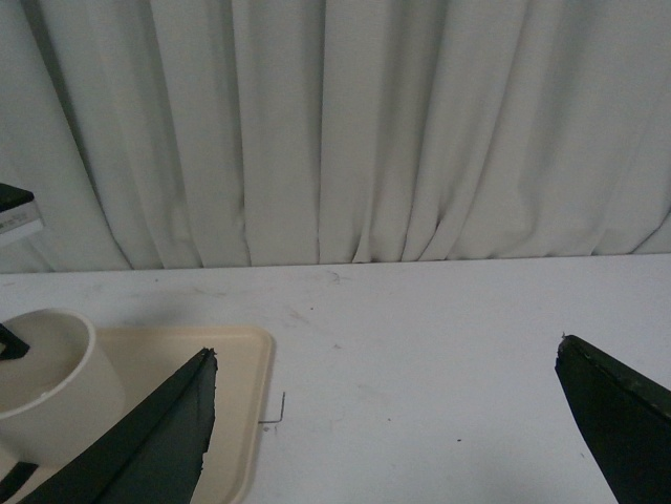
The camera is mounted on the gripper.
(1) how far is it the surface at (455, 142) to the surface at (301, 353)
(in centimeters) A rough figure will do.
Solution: 30
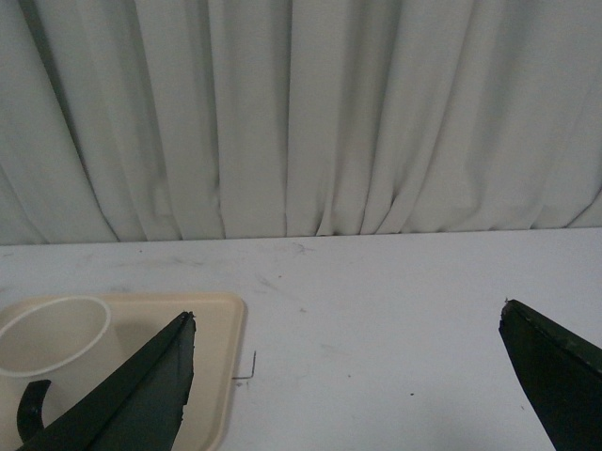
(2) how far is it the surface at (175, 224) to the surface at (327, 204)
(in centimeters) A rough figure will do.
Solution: 24
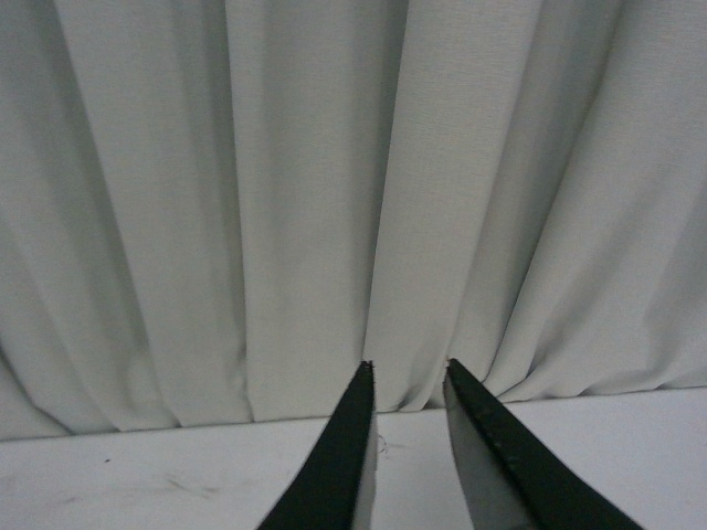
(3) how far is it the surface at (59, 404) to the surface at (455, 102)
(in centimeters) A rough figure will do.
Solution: 42
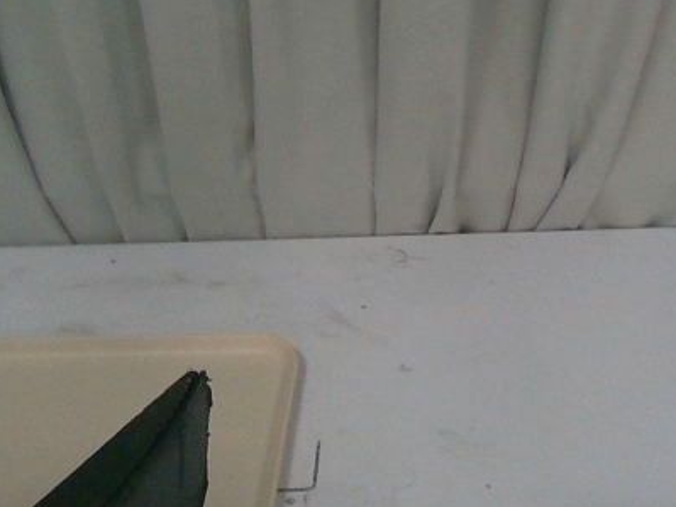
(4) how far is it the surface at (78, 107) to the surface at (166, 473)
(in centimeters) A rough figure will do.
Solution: 51
